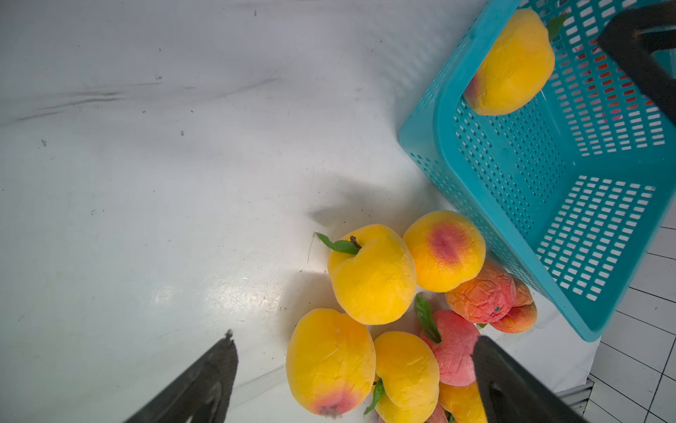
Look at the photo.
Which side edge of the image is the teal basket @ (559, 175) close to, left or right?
right
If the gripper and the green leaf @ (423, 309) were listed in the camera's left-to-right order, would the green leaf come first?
no
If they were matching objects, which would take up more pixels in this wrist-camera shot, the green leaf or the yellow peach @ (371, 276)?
the yellow peach
